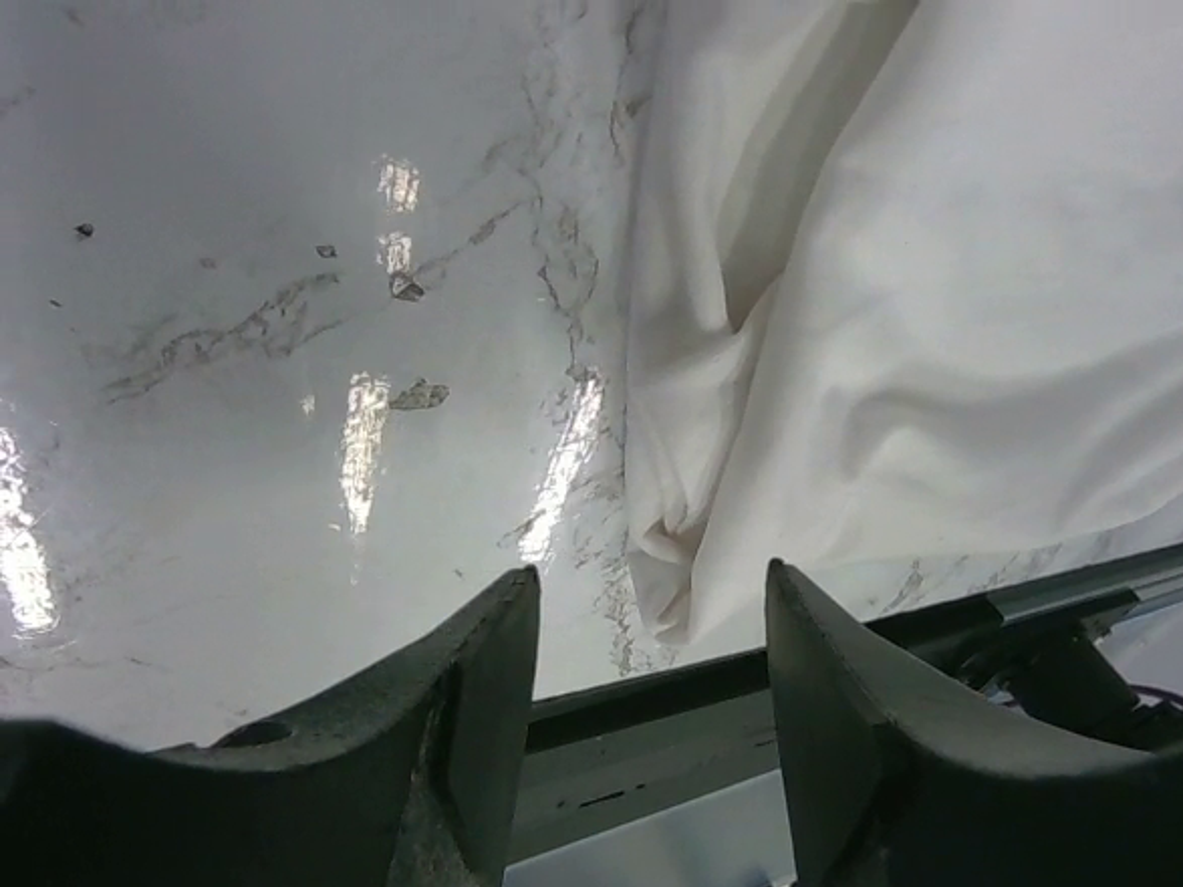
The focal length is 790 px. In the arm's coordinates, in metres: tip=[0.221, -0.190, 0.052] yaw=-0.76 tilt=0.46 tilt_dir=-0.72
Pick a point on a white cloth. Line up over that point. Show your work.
White cloth: pixel (1000, 351)
Going straight down, the gripper lands at: (557, 431)
Gap right in the picture: about 0.111 m
Gap up in the picture: about -0.004 m
Picture right, in the arm's axes = (cos(yaw), sin(yaw)) = (cos(-0.76), sin(-0.76)) = (0.725, -0.689)
Picture up, in the arm's axes = (-sin(yaw), cos(yaw)) = (0.689, 0.725)
Move = gap right * picture right + gap up * picture up = 0.111 * (0.725, -0.689) + (-0.004) * (0.689, 0.725) = (0.078, -0.079) m
Goal = tip + move = (0.221, -0.190) + (0.078, -0.079) = (0.299, -0.269) m
Distance to move = sqrt(0.078^2 + (-0.079)^2) = 0.111 m
Lined up before the move (within 0.02 m)? 0.111 >= 0.02, so no
